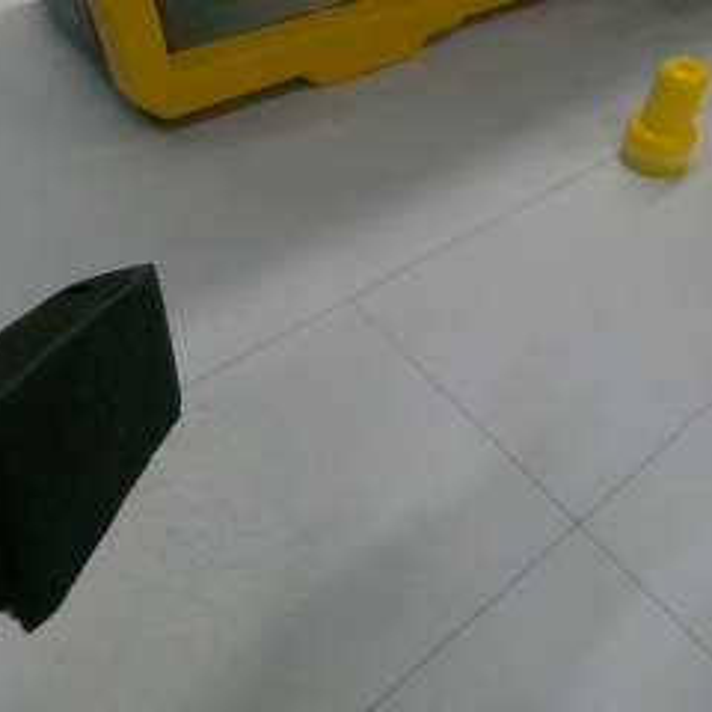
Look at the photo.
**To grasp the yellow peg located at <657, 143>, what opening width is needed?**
2.0 centimeters

